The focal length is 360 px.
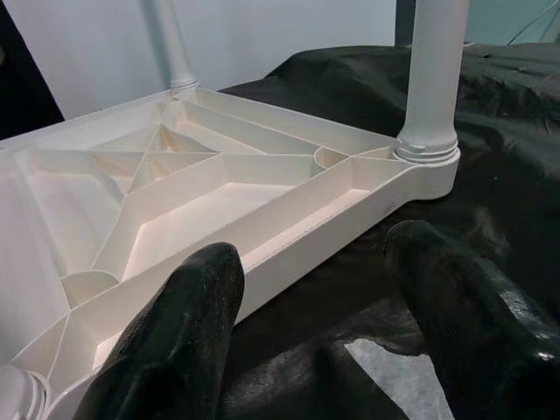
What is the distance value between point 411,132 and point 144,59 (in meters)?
0.580

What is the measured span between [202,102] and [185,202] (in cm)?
30.1

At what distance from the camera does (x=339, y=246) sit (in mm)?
231

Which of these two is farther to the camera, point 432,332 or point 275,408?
point 275,408

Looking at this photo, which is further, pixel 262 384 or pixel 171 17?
pixel 171 17

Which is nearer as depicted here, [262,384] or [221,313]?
[221,313]

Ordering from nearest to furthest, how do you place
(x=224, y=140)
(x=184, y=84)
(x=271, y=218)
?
(x=271, y=218) → (x=224, y=140) → (x=184, y=84)

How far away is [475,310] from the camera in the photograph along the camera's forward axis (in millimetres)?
65

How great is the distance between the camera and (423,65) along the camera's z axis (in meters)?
0.250

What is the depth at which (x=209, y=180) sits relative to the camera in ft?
1.023

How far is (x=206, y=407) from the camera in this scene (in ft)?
0.221

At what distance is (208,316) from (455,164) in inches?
10.15

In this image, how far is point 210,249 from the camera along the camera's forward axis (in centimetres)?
9.3

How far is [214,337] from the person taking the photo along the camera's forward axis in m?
0.074

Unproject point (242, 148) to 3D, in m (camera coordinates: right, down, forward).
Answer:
(-0.045, -0.067, 0.396)

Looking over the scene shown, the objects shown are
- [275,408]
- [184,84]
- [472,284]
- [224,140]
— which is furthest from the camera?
[184,84]

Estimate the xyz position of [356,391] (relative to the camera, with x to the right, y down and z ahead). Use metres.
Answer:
(0.035, 0.087, 0.169)

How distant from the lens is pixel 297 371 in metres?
0.182

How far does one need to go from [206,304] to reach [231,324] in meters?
0.032

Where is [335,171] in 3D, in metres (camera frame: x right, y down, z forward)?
(0.038, -0.027, 0.262)

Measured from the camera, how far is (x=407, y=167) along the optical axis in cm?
26.9

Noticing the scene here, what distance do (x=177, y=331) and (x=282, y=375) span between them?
0.138 metres

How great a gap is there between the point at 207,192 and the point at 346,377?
0.194 meters
